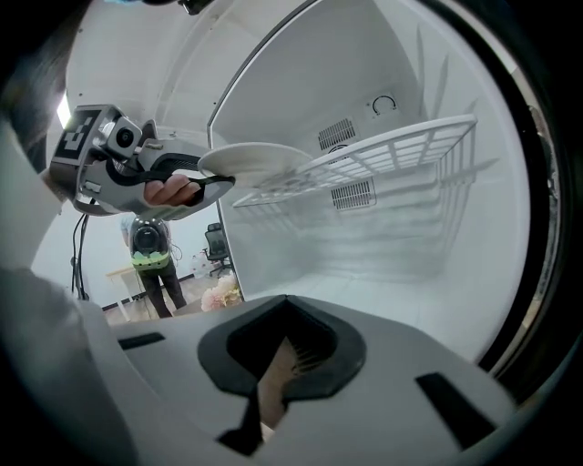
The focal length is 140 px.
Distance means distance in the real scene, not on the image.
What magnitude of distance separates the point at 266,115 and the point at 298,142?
12.3 cm

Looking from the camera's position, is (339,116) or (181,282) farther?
(181,282)

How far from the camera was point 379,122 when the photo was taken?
0.659 feet

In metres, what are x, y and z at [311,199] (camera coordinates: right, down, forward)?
(0.056, -0.080, 0.359)

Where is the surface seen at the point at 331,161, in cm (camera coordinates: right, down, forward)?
(3.9, -6.6, 12.1)

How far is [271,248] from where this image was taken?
1.120 ft

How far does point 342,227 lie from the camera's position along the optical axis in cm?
31.1

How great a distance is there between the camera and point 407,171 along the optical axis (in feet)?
0.647

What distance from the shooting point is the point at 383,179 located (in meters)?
0.233

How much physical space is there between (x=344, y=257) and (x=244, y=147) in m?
0.307

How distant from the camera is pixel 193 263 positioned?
293.8 cm

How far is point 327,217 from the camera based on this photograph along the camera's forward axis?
33.5cm

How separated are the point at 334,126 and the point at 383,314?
1.225ft

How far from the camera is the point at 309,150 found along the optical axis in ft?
1.070

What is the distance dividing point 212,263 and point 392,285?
3.679 m

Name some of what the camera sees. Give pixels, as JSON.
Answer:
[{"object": "white wire shelf", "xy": [392, 150]}]

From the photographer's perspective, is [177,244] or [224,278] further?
[177,244]
